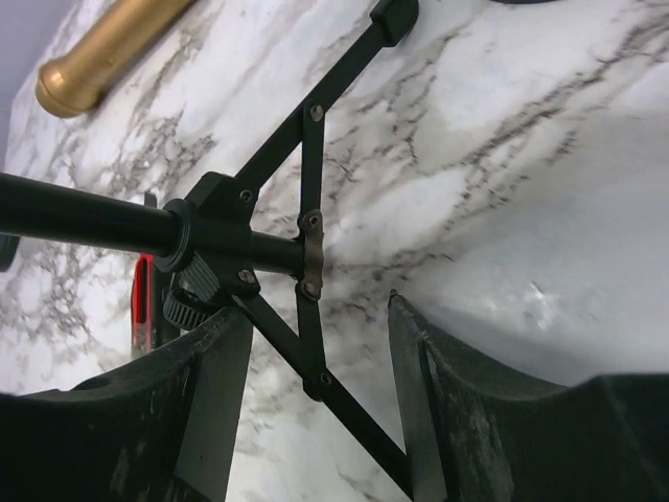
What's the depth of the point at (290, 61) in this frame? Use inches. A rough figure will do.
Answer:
around 8 inches
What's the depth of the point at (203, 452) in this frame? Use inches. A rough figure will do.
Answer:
around 4 inches
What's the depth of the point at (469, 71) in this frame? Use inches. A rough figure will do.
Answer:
around 6 inches
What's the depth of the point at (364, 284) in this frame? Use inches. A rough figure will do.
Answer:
around 6 inches
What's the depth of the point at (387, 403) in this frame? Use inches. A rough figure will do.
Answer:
around 6 inches
